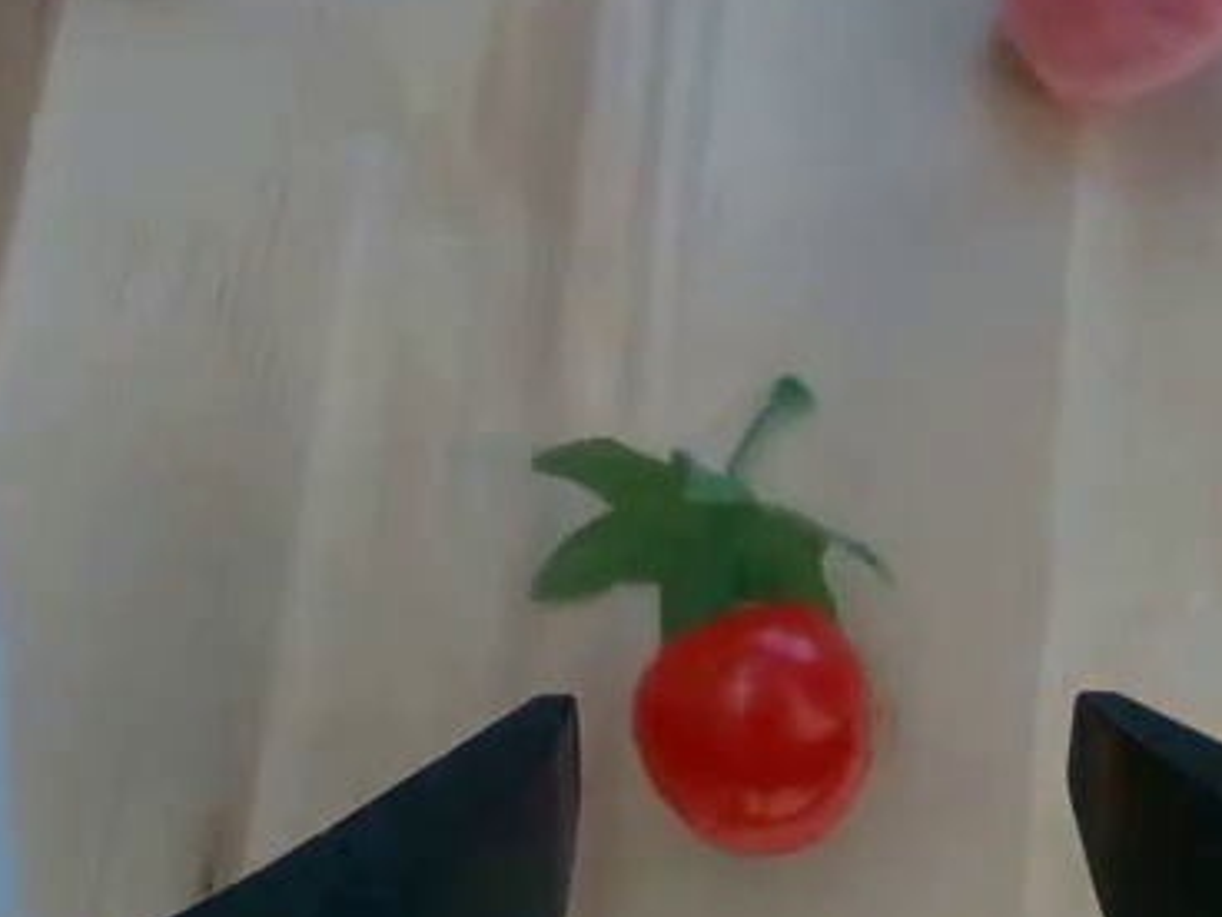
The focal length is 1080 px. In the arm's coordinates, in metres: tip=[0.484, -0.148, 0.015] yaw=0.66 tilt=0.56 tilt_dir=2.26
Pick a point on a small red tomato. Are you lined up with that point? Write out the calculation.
Small red tomato: at (752, 689)
Going straight down, the gripper lands at: (832, 741)
Offset right in the picture ≈ -0.009 m
Offset up in the picture ≈ 0.005 m
Picture right, in the arm's axes = (cos(yaw), sin(yaw)) = (cos(0.66), sin(0.66)) = (0.790, 0.613)
Picture up, in the arm's axes = (-sin(yaw), cos(yaw)) = (-0.613, 0.790)
Move = offset right × picture right + offset up × picture up = -0.009 × (0.790, 0.613) + 0.005 × (-0.613, 0.790) = (-0.010, -0.002) m
Goal = tip + move = (0.484, -0.148) + (-0.010, -0.002) = (0.474, -0.150) m
Distance to move = √((-0.010)² + (-0.002)²) = 0.010 m
Lined up (within 0.02 m)? 0.010 < 0.02, so yes
